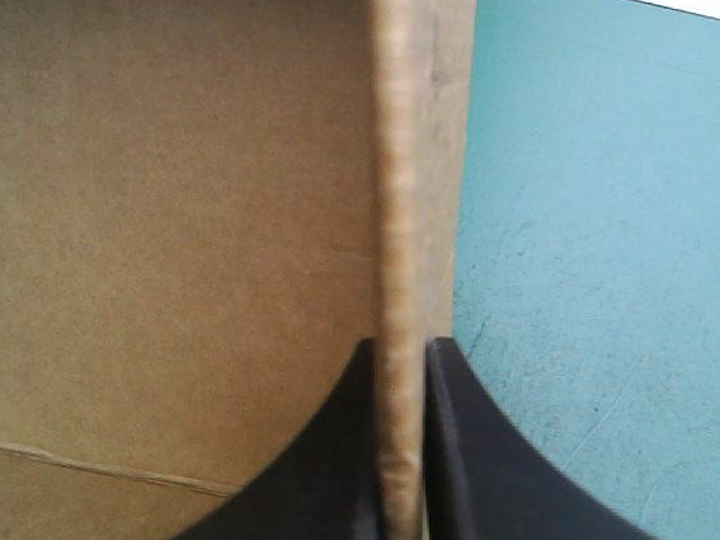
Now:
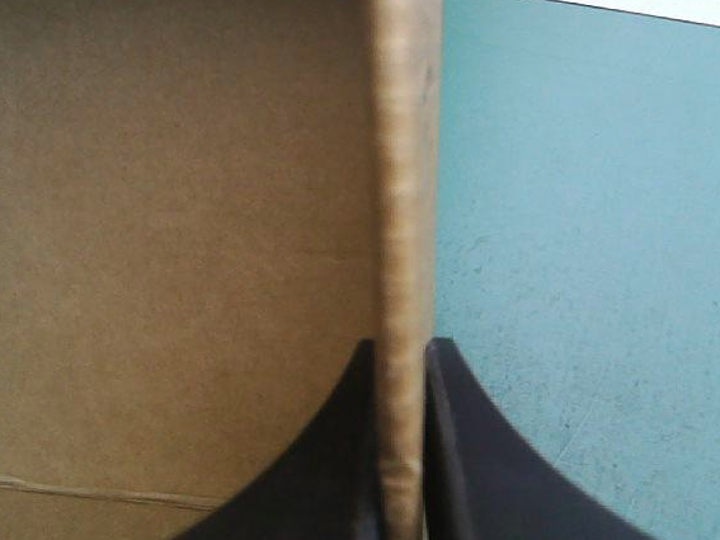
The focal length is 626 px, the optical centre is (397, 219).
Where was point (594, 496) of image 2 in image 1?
[617, 478]
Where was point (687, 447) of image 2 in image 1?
[713, 442]
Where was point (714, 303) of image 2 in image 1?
out of view
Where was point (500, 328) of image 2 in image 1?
[539, 311]
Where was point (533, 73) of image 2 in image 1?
[593, 66]
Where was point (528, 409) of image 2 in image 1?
[560, 390]
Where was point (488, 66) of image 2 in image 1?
[547, 56]
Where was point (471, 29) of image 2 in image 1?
[534, 19]
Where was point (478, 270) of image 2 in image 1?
[521, 253]
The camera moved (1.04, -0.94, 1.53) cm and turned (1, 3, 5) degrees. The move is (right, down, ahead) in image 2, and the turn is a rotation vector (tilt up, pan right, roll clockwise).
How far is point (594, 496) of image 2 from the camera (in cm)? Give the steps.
In image 1: (617, 478)
Lens distortion: small
With the camera's turn undone = (617, 478) rotated by (-1, -3, -5) degrees = (604, 468)
Disparity in y = 468 - 496 = -28 px
Pixels from centre = 468 - 219 = 249 px
Depth = (focal length · move down - pixels from centre · move ahead) / disparity = (626 · (-0.94) - 249 · 1.53) / (-28) = (-588.44 - 380.97) / (-28) = -969.41 / (-28) = 34.6 cm
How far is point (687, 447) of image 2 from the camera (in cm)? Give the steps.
In image 1: (713, 442)
Lens distortion: small
With the camera's turn undone = (713, 442) rotated by (-1, -3, -5) degrees = (693, 422)
Disparity in y = 422 - 447 = -25 px
Pixels from centre = 422 - 219 = 203 px
Depth = (focal length · move down - pixels from centre · move ahead) / disparity = (626 · (-0.94) - 203 · 1.53) / (-25) = (-588.44 - 310.59) / (-25) = -899.03 / (-25) = 36.0 cm
